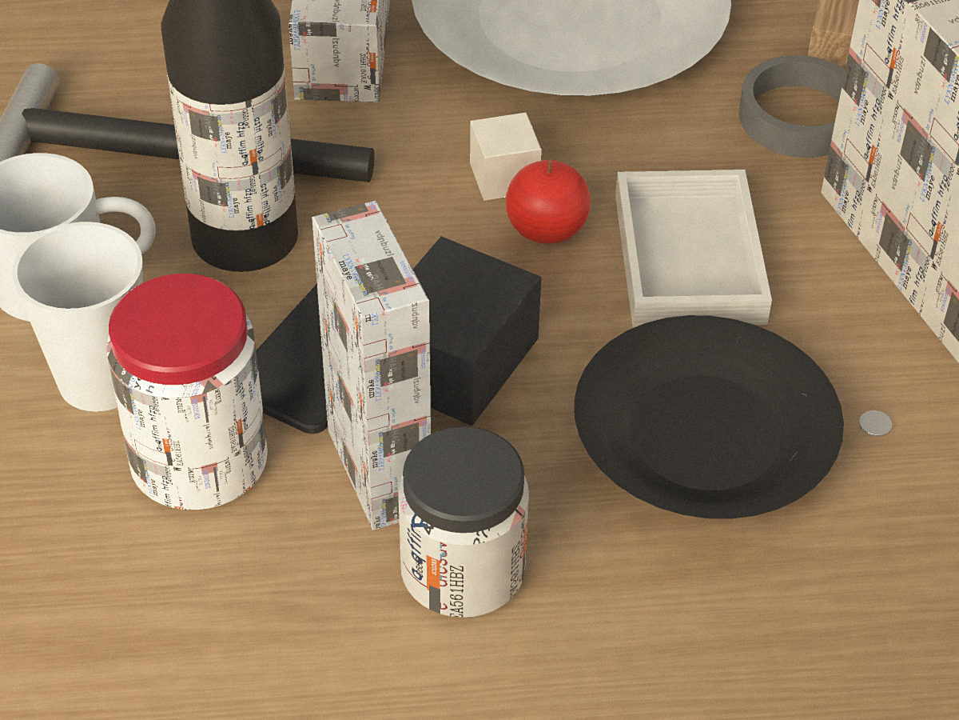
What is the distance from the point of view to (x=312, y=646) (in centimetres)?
108.0

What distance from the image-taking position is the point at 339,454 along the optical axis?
1.176 metres

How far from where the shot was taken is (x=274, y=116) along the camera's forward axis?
120.8cm

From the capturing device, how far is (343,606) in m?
1.099

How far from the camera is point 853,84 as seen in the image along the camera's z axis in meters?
1.262

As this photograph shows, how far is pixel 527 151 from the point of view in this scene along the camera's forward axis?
4.320ft

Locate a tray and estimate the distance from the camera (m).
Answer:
(691,246), 1.308 m

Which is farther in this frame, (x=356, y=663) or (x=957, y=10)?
(x=957, y=10)

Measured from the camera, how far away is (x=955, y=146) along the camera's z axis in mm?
1166

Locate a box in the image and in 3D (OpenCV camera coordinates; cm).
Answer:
(475, 325), at (-0.3, -2.2, 117.4)

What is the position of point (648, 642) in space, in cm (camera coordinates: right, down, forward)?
(9.9, 16.6, 108.5)

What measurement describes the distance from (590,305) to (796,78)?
29.3cm

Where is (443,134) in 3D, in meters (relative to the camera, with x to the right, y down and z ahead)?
(-0.027, -0.170, 1.391)

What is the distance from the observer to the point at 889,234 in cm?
127.5

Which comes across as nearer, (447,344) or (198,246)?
(447,344)

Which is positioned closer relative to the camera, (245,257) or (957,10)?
(957,10)

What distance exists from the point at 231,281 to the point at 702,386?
0.334 meters

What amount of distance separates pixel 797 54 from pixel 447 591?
0.606 m

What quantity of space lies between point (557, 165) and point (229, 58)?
25.6cm
